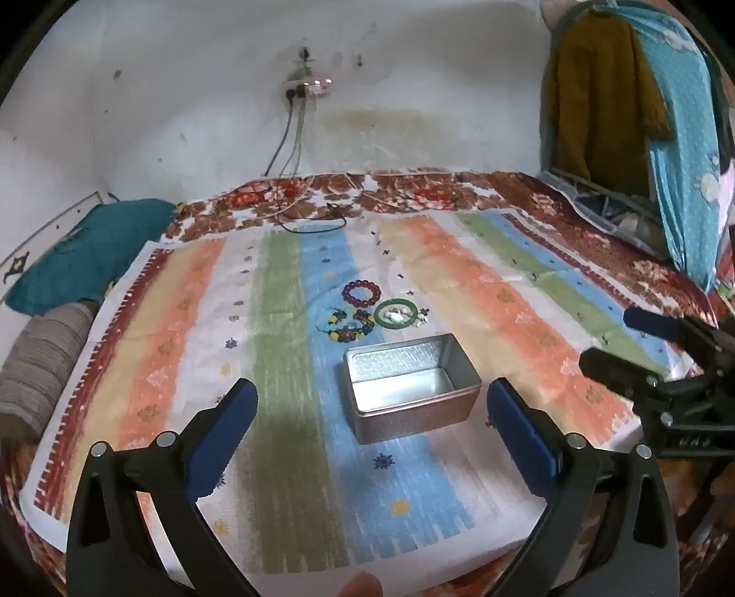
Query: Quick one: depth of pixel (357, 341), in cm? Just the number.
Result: 43.7
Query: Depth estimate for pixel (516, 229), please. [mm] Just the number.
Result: 849
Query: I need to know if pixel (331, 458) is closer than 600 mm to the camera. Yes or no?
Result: yes
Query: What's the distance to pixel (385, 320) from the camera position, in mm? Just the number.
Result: 476
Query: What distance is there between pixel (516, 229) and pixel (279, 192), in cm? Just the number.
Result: 86.7
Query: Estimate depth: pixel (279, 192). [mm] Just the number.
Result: 975
